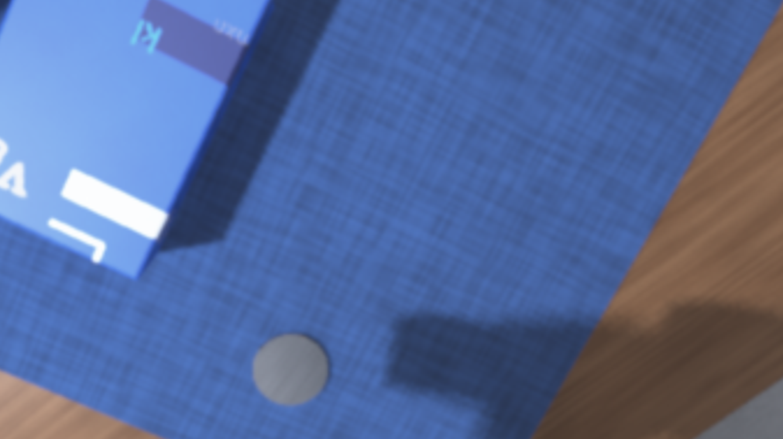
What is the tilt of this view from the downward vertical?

About 13 deg

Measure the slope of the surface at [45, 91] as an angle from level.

About 0 deg

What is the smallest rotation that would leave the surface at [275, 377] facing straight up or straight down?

About 0 deg

